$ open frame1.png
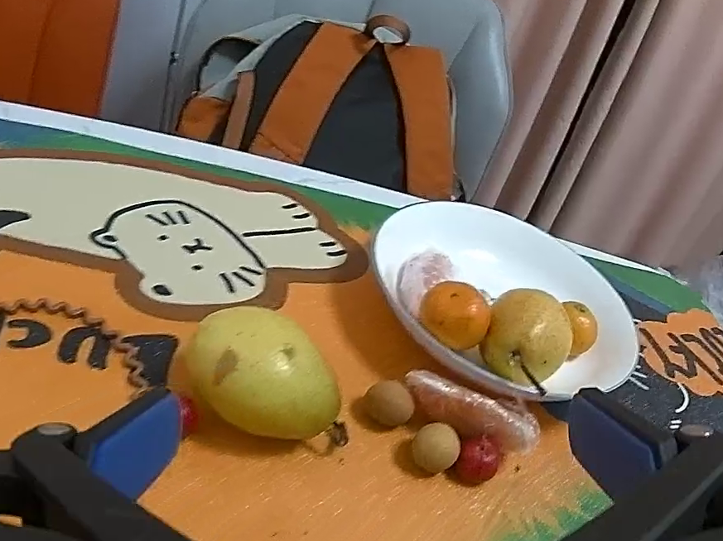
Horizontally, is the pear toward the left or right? right
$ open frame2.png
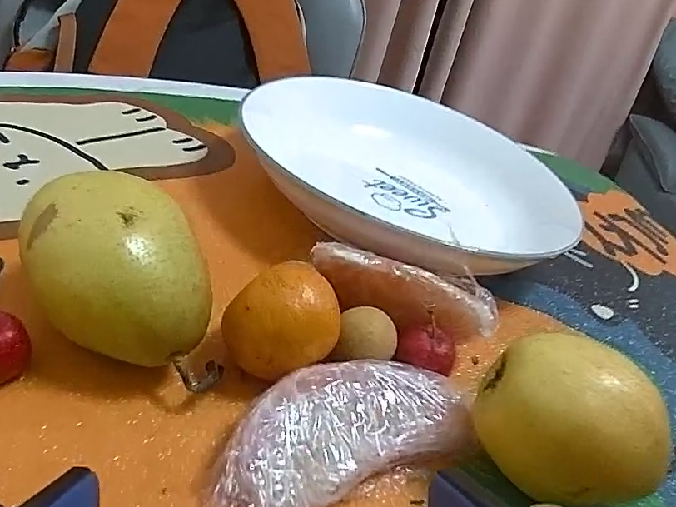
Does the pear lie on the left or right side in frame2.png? left
